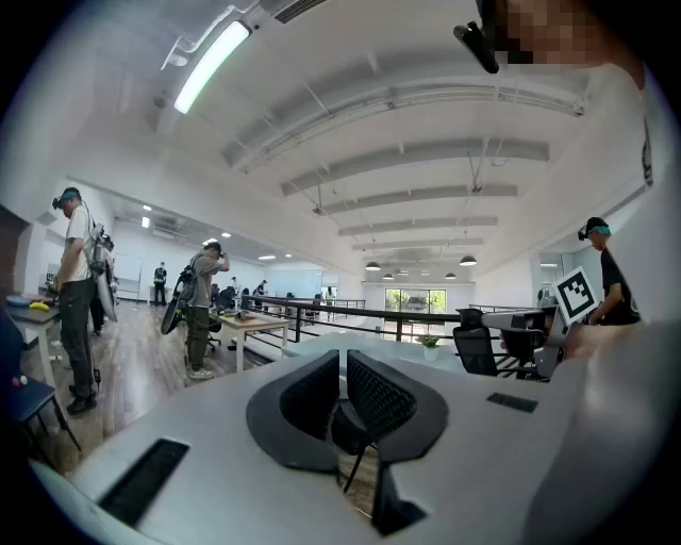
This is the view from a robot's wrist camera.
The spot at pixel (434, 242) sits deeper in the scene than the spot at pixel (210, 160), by 3.60 m.
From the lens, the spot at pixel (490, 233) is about 4.54 m away.
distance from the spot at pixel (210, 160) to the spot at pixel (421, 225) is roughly 5.84 m
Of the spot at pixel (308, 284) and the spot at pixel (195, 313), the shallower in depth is the spot at pixel (195, 313).
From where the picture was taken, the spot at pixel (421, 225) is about 4.95 m away.
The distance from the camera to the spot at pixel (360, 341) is 1.46 m.
